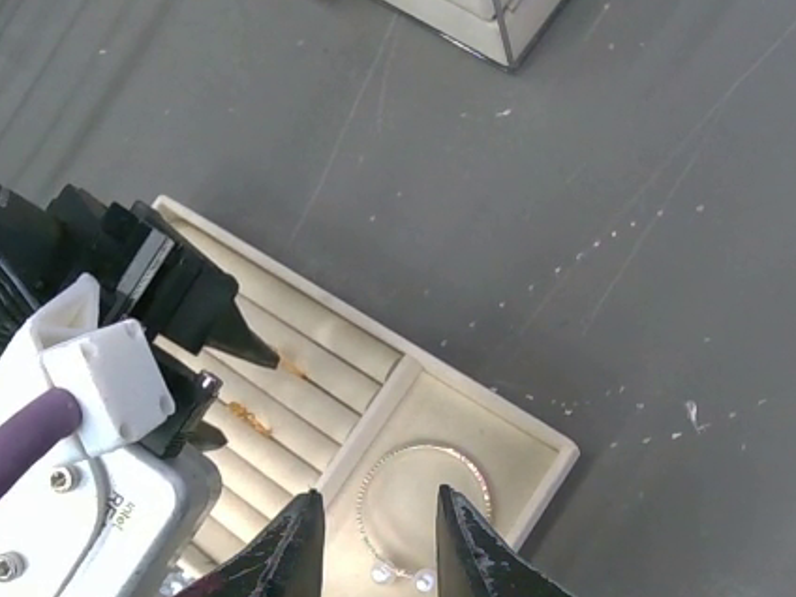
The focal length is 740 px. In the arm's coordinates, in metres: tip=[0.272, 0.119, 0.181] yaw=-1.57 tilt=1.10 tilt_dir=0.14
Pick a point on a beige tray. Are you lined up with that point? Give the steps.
Beige tray: at (357, 395)
Spot straight below the gripper: (490, 537)
Gap right in the image: about -0.056 m
Gap up in the image: about 0.062 m
Image right, in the arm's axes = (cos(yaw), sin(yaw)) = (cos(-1.57), sin(-1.57)) = (0.001, -1.000)
Image up, in the arm's axes = (-sin(yaw), cos(yaw)) = (1.000, 0.001)
Move = gap right * image right + gap up * image up = -0.056 * (0.001, -1.000) + 0.062 * (1.000, 0.001) = (0.062, 0.056) m
New position = tip + move = (0.272, 0.119) + (0.062, 0.056) = (0.334, 0.175) m
Length of the move = sqrt(0.062^2 + 0.056^2) = 0.084 m
Lined up (within 0.02 m)? 0.084 >= 0.02, so no
